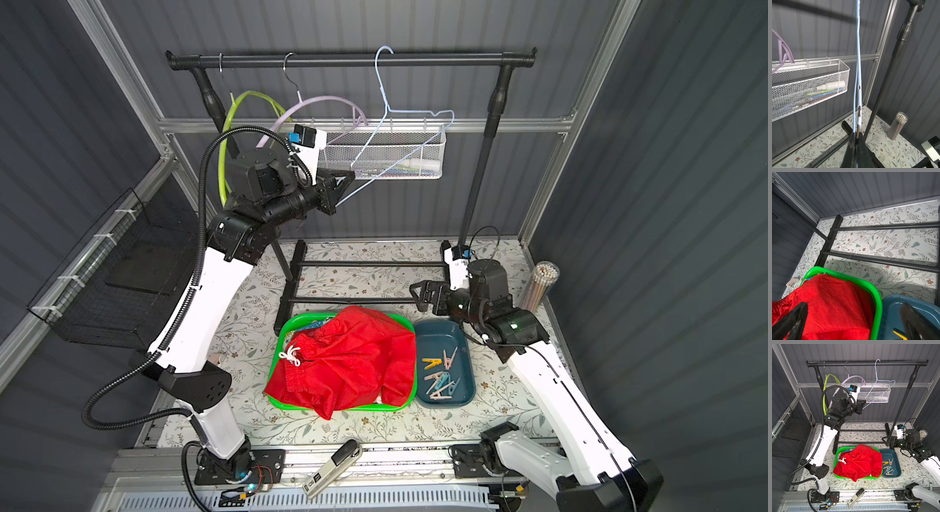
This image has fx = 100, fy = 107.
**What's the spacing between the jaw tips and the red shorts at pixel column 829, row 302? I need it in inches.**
5.8

